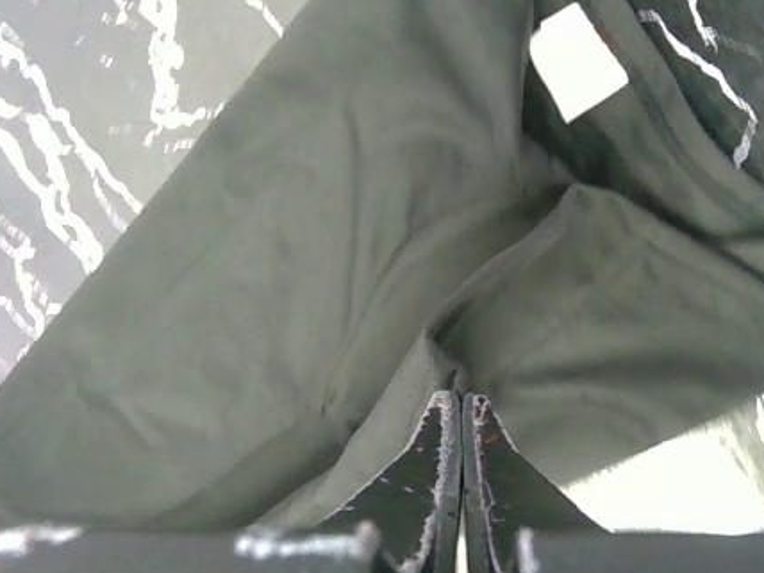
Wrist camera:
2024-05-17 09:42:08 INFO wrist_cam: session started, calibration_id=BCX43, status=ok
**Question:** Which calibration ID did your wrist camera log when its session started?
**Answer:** The logged calibration ID was BCX43.

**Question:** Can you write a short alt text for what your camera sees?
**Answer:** A robot gripper with worn, dark fingertips reaches over a rumpled grey-green garment lying on a dark surface with white vein-like streaks.

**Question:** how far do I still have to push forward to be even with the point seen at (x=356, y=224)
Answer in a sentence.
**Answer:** To be level with the point seen at (x=356, y=224), the gripper must still advance 14.1 centimetres.

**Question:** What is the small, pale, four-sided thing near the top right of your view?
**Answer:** It looks like a white label on the garment.

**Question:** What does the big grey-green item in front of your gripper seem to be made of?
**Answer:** It seems to be made of soft, smooth fabric.

